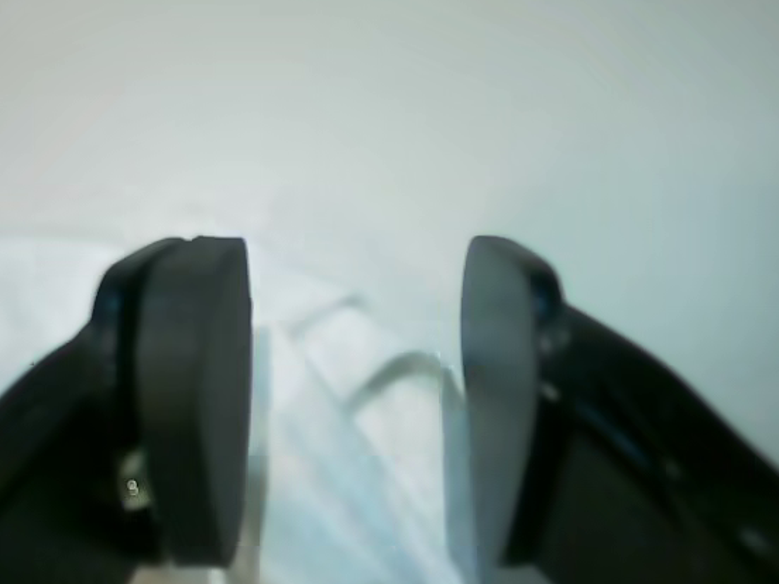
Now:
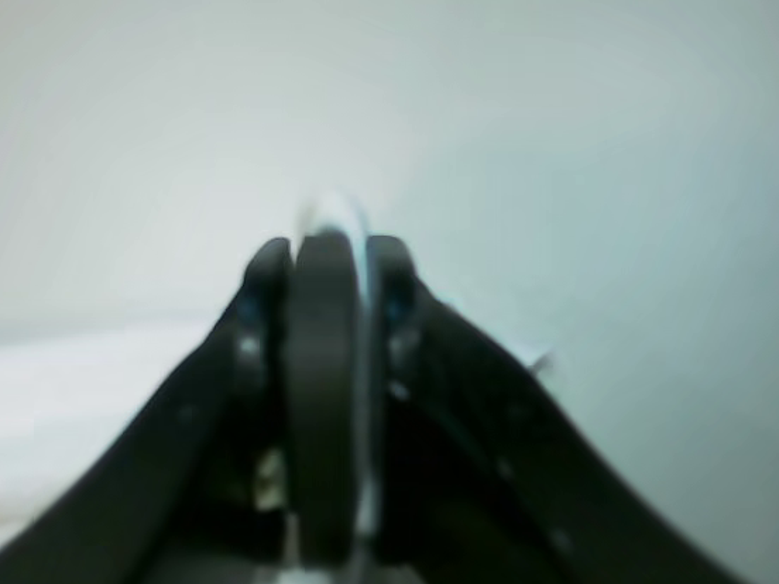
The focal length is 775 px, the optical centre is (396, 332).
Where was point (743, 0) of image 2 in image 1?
out of view
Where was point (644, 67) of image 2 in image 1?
[729, 181]
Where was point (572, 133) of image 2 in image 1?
[665, 226]
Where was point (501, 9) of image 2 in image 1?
[620, 116]
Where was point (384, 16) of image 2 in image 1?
[524, 106]
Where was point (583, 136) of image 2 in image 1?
[674, 230]
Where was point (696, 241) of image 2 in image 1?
[754, 330]
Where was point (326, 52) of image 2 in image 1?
[472, 128]
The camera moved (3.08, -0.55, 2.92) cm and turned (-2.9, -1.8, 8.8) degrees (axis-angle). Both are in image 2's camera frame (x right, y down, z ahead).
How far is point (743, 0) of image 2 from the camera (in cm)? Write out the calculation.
Match in image 1: out of view, so can't triangulate
Depth by eye ≈ 16.1 cm
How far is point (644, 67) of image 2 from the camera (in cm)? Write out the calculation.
Match in image 1: (729, 181)
Lens distortion: small
With the camera's turn undone = (729, 181) rotated by (2.9, 1.8, -8.8) degrees = (732, 85)
Disparity in x = 732 - 644 = 88 px
Pixels from centre = 732 - 396 = 336 px
Depth = (focal length * move right - pixels from centre * move ahead) / disparity = (775 * 3.08 - 336 * 2.92) / 88 = (2387 - 981.12) / 88 = 1405.88 / 88 = 16.0 cm
